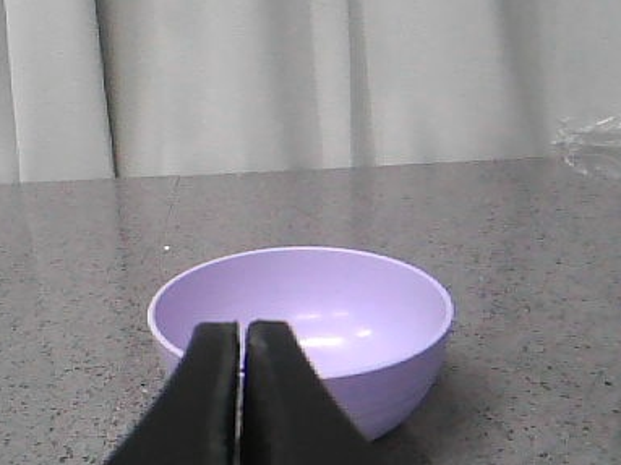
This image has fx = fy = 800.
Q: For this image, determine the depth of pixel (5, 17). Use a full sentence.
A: In this image, the depth of pixel (5, 17) is roughly 72.3 centimetres.
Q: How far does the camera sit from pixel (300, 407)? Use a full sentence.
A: The range from the camera to pixel (300, 407) is 9.3 centimetres.
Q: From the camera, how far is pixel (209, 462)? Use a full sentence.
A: The distance between the camera and pixel (209, 462) comes out to 8.1 centimetres.
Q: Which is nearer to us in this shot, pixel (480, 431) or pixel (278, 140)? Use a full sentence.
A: Depth-wise, of pixel (480, 431) and pixel (278, 140), the nearer is pixel (480, 431).
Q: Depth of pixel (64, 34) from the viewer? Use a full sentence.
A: Measured from the camera, pixel (64, 34) is 72.6 centimetres away.
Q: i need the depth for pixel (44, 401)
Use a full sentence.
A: Judging by eye, pixel (44, 401) is 39.8 centimetres from the camera.
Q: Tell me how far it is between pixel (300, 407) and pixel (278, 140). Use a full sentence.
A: In the real scene, pixel (300, 407) and pixel (278, 140) are separated by 70.9 centimetres, point to point.
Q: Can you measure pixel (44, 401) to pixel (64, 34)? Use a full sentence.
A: The distance from pixel (44, 401) to pixel (64, 34) is 43.3 centimetres.
